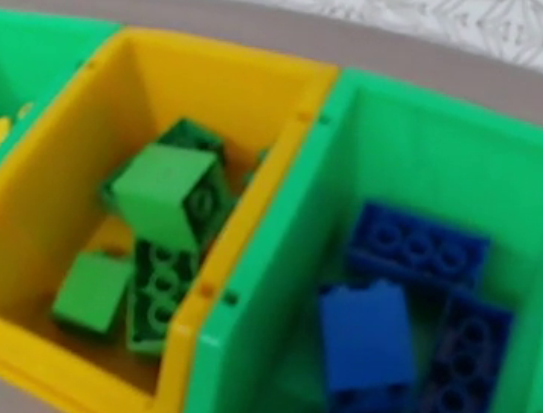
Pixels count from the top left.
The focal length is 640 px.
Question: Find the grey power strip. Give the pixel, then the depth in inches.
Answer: This image doesn't seem to have a grey power strip in it.

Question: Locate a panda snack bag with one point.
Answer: No panda snack bag in view, so I can't say.

